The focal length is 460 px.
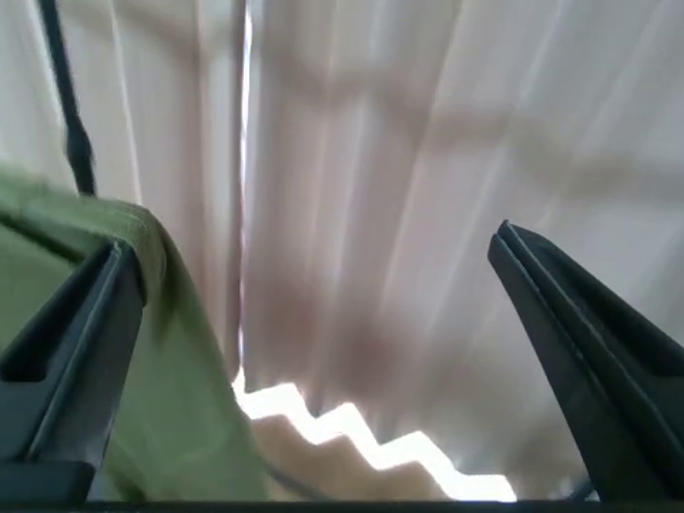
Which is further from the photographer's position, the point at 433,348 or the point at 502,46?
the point at 433,348

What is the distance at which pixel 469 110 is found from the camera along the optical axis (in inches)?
22.08

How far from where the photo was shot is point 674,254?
649 millimetres

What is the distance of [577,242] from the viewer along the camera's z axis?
65.7 cm

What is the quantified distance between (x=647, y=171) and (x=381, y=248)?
346 millimetres

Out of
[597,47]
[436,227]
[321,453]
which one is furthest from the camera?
[321,453]

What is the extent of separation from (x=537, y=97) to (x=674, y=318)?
40.7 centimetres

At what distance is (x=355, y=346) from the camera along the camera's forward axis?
91.9 centimetres

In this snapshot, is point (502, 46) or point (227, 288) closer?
point (502, 46)

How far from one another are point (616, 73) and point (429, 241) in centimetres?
30.2

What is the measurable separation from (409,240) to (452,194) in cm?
10.1

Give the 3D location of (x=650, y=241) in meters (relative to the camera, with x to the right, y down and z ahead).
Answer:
(0.395, -0.019, 0.637)

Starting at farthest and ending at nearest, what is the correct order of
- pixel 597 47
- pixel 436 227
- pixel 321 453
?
pixel 321 453 → pixel 436 227 → pixel 597 47

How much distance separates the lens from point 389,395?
1.002 meters

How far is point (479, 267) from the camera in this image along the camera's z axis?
2.370 ft

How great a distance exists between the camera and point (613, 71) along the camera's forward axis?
1.664 ft

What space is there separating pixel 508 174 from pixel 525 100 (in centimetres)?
9.9

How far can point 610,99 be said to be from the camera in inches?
20.72

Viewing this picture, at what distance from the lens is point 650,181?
583 mm

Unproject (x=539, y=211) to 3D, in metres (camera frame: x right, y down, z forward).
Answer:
(0.258, -0.059, 0.639)

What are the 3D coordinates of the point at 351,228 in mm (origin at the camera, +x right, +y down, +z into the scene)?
(13, -43, 722)

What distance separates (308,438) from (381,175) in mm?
720
